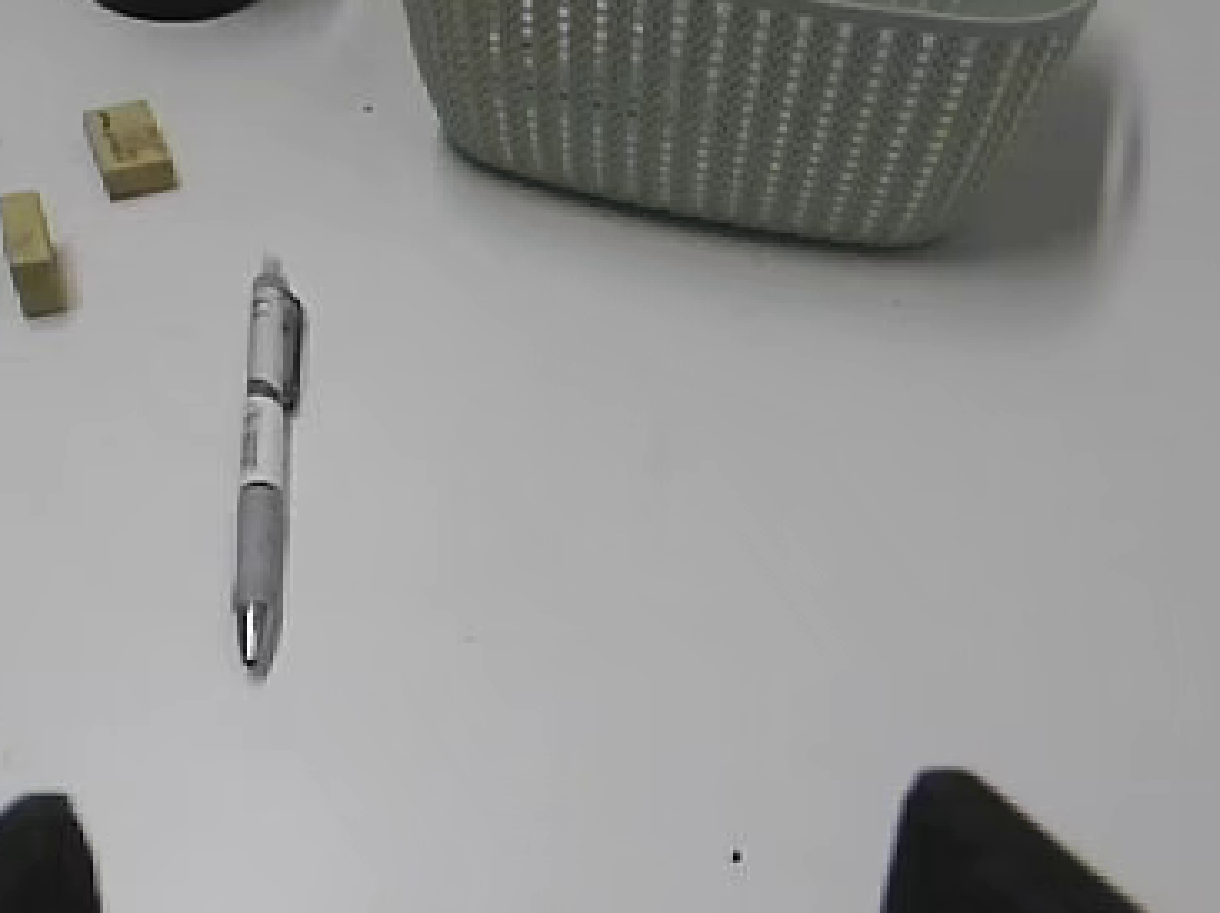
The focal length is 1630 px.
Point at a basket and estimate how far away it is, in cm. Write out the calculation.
Pixel: (795, 28)
Edge pixels: (411, 33), (1075, 33)
Apparent span = 1075 − 411 = 664 px
Real span ≈ 18.7 cm
Depth = focal length × real span ÷ apparent span = 1630 × 18.7 ÷ 664 = 45.9 cm
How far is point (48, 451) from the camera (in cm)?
44.4
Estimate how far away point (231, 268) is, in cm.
49.3
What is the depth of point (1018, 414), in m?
0.459
